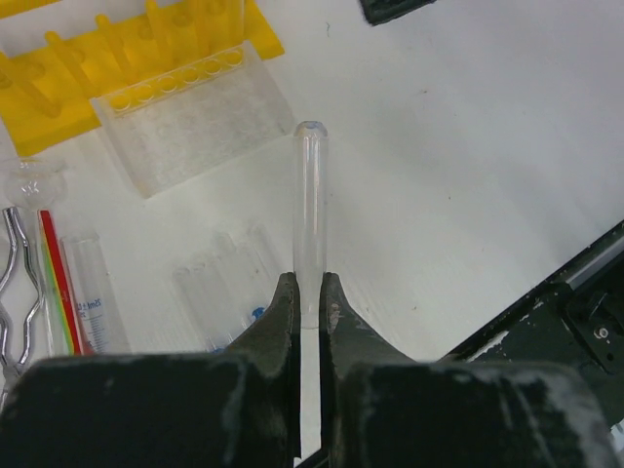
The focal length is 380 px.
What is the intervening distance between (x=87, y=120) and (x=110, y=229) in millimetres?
91

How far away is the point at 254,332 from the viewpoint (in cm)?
8.9

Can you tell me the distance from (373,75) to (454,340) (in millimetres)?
253

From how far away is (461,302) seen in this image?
321 millimetres

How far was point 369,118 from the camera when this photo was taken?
352mm

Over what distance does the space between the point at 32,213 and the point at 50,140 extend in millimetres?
59

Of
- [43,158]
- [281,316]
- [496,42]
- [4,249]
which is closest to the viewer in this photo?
[281,316]

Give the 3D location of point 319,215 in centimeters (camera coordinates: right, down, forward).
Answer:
(0.0, -0.6, 13.7)

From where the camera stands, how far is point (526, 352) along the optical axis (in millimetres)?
315

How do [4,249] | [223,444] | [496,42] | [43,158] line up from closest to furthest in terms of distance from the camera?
[223,444] < [4,249] < [43,158] < [496,42]

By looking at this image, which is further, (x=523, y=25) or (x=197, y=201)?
(x=523, y=25)

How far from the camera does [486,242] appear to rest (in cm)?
33.9

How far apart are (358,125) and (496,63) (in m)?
0.17

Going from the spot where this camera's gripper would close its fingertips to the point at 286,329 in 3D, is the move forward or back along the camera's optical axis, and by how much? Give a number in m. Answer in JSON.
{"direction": "back", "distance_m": 0.057}

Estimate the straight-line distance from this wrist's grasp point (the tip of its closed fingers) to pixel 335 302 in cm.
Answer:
3.9

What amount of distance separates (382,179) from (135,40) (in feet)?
0.80

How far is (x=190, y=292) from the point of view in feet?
0.95

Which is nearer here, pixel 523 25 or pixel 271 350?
pixel 271 350

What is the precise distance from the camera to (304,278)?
0.466 ft

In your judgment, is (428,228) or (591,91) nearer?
(428,228)

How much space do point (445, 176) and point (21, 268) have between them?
0.35m

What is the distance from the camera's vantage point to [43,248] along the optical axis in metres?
0.28

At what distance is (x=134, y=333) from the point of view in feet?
0.90

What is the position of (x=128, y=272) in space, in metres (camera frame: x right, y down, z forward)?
(-0.144, 0.030, 0.286)

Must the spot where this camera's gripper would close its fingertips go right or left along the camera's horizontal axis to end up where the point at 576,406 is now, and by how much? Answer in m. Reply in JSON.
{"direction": "right", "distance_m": 0.024}

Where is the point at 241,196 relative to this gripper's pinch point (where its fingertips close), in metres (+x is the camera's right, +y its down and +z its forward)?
(-0.061, -0.049, 0.165)

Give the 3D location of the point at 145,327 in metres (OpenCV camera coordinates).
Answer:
(-0.127, 0.069, 0.278)
